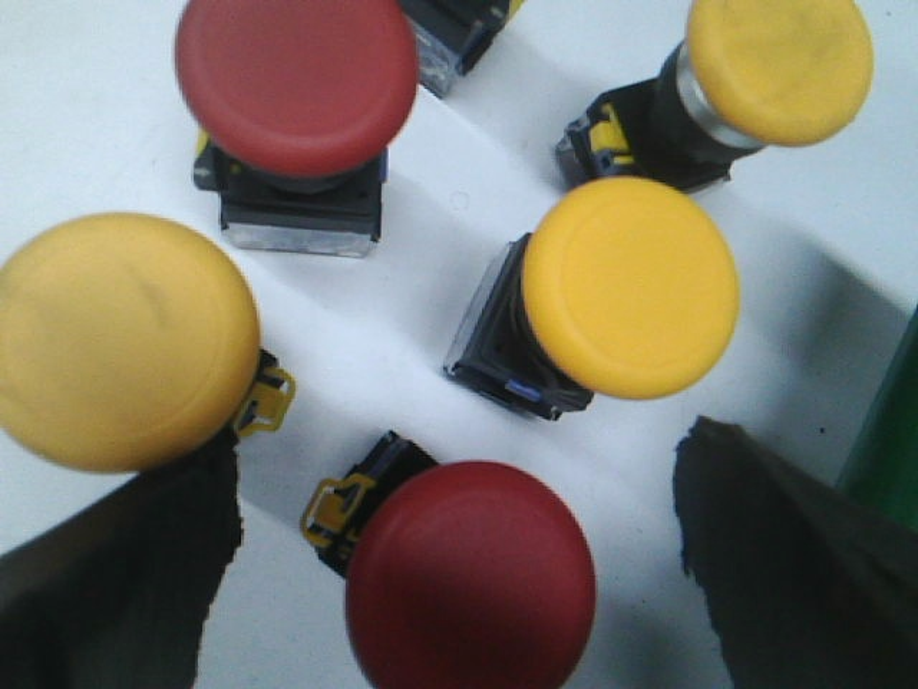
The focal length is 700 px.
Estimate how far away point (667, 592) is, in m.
0.19
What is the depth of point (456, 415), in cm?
18.3
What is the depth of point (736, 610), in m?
0.09
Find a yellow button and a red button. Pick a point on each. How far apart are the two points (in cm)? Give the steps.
Yellow button: pixel (129, 319), depth: about 10.1 cm
Red button: pixel (474, 580), depth: about 10.3 cm
Gap across the image: about 6.2 cm
Depth gap = 10.3 - 10.1 = 0.2 cm
Straight-line distance = sqrt(gap across the image^2 + depth gap^2) = sqrt(6.2^2 + 0.2^2) = 6.2 cm
